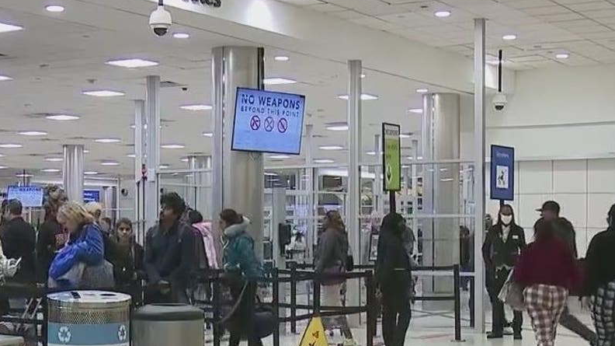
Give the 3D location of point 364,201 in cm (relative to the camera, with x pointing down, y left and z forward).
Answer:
(46, -92, 1809)

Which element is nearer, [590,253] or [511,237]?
[590,253]

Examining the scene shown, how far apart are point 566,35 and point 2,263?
28.7ft

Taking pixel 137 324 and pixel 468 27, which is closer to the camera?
pixel 137 324

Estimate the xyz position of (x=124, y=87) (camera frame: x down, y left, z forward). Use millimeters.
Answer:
(-1448, 3100, 18979)

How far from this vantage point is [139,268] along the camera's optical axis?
1409 cm

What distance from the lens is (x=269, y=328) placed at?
1019cm

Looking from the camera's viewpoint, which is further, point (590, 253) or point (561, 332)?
point (561, 332)

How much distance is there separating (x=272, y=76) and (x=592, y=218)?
574 centimetres

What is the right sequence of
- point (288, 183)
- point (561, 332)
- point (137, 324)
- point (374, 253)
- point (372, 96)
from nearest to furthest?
point (137, 324)
point (561, 332)
point (374, 253)
point (372, 96)
point (288, 183)

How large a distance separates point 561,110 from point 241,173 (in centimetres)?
712

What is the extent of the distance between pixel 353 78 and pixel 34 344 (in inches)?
245

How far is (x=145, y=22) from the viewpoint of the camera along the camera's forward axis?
12580 mm

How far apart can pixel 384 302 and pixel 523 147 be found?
29.1 feet

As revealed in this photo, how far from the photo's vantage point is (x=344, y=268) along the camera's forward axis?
12.8 m

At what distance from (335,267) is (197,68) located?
5138 mm

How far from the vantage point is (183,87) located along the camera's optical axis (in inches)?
745

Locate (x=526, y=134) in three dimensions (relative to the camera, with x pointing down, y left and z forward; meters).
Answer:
(-0.67, -3.75, 19.20)

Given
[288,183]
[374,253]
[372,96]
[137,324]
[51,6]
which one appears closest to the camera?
[137,324]

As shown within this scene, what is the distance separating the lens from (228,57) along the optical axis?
1417 centimetres

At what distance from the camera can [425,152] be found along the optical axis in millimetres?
19338

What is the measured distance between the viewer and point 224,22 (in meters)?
12.7

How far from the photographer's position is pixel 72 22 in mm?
12776
